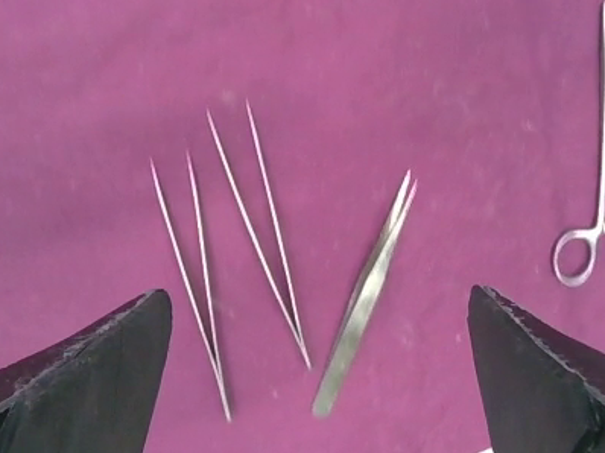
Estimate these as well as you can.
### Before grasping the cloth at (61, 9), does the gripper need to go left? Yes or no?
yes

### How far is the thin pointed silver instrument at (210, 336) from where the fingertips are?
approximately 15.2 cm

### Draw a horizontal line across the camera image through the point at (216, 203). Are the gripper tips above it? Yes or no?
no

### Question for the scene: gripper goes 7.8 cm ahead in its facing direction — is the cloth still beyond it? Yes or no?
yes

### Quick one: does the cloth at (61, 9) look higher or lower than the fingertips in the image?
higher

